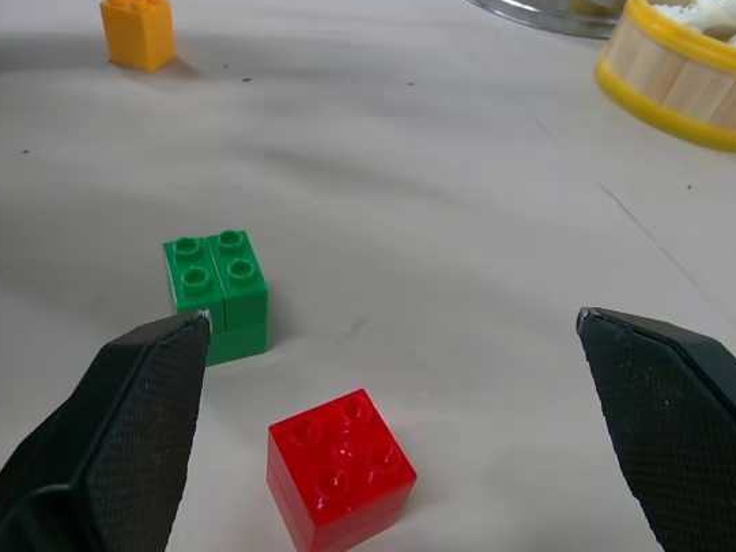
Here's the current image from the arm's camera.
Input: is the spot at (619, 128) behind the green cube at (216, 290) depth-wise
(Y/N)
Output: Y
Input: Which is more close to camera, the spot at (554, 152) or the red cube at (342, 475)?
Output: The red cube at (342, 475)
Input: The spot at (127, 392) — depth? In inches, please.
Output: 2.6 in
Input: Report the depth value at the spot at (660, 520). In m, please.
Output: 0.079 m
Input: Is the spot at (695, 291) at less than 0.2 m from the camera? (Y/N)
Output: N
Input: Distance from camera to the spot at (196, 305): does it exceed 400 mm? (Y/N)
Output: N
